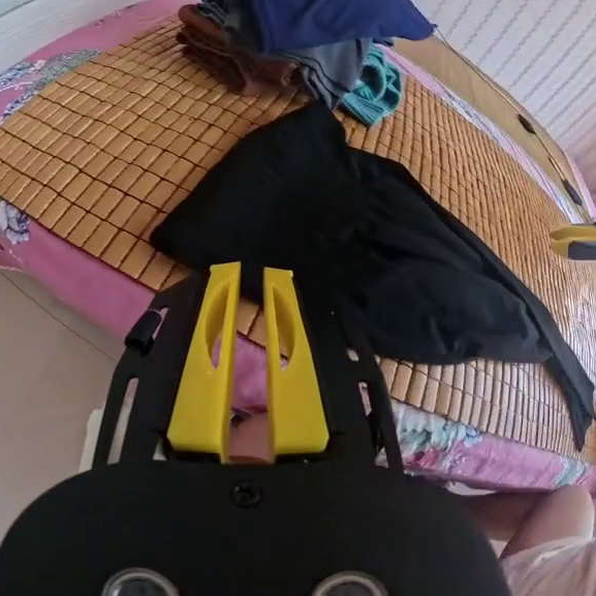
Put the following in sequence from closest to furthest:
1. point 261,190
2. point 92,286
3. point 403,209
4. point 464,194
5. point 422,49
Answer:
point 92,286 → point 261,190 → point 403,209 → point 464,194 → point 422,49

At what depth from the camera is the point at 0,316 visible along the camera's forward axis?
745mm

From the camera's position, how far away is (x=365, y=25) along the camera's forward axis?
418 mm

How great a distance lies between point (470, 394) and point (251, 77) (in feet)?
2.525

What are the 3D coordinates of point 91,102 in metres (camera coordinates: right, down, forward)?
(-0.403, -0.383, 0.394)

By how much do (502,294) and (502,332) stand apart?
8.8 centimetres

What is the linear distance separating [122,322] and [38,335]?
0.840m

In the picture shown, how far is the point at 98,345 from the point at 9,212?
27.94 inches

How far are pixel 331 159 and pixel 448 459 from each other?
0.620 m

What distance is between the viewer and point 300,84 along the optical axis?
1.654ft

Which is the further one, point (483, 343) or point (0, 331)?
point (0, 331)

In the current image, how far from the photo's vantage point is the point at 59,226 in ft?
1.059

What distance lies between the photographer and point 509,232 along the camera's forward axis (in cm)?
76.7

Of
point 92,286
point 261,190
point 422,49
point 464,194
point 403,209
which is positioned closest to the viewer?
point 92,286

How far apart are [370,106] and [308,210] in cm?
41.8

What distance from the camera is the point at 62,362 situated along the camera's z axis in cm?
82.1

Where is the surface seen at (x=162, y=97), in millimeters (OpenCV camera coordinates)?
(-269, -408, 459)

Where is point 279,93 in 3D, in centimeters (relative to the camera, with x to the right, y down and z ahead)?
(-3.2, -48.0, 57.9)

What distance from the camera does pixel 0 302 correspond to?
755mm

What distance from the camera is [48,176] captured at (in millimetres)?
329

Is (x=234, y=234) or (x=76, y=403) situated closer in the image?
(x=234, y=234)

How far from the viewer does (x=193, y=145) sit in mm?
447

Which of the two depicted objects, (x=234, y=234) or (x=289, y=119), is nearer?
(x=234, y=234)
